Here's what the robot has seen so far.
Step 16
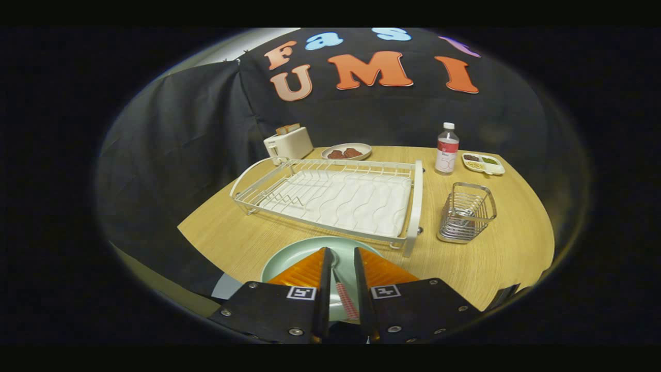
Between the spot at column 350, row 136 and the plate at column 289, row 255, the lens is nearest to the plate at column 289, row 255.
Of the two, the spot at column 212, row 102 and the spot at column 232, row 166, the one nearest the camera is the spot at column 212, row 102.
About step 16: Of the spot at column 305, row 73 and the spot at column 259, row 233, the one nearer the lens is the spot at column 259, row 233.
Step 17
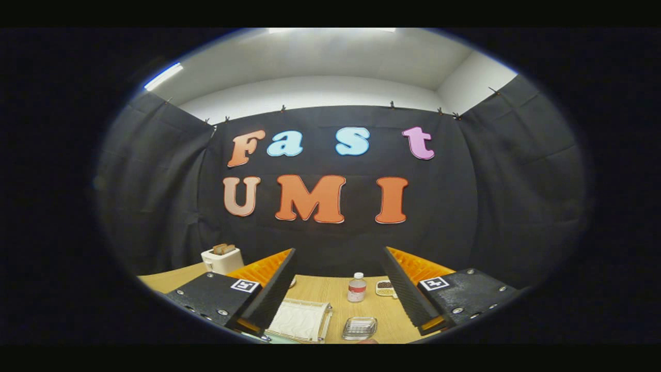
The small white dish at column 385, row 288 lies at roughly 61.7 centimeters from the camera.
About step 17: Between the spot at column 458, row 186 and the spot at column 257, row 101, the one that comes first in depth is the spot at column 458, row 186.
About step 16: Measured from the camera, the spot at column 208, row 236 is 40.3 centimeters away.
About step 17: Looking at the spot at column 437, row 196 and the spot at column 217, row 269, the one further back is the spot at column 437, row 196.
